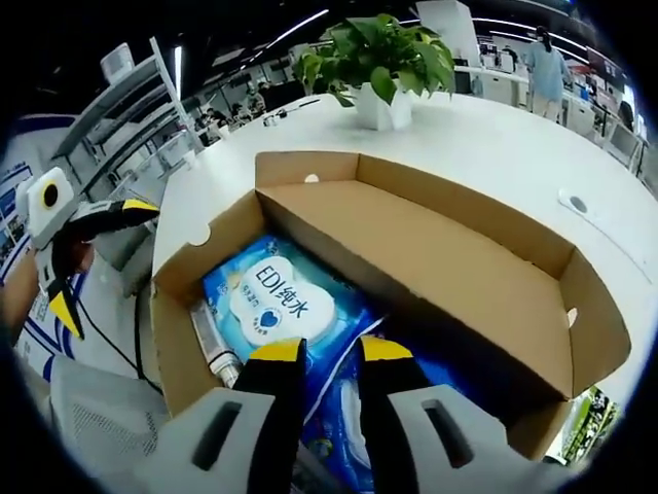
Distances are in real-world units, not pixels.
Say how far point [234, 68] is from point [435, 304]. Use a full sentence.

Point [435, 304] lies at a distance from point [234, 68] of about 708 cm.

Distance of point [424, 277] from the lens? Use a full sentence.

The photo places point [424, 277] at a depth of 10 cm.

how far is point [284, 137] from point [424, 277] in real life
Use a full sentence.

The straight-line distance between point [424, 277] and point [284, 137] is 68 cm.

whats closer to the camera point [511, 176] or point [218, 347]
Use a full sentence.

Looking at point [511, 176] and point [218, 347], what sits nearer the lens is point [218, 347].

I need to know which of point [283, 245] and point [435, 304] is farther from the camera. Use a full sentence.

Looking at point [283, 245] and point [435, 304], the one further back is point [283, 245].

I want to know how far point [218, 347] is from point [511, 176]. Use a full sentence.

Measured point to point, point [218, 347] and point [511, 176] are 45 cm apart.

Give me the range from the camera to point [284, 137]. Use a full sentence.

The distance from the camera to point [284, 137] is 64 cm.

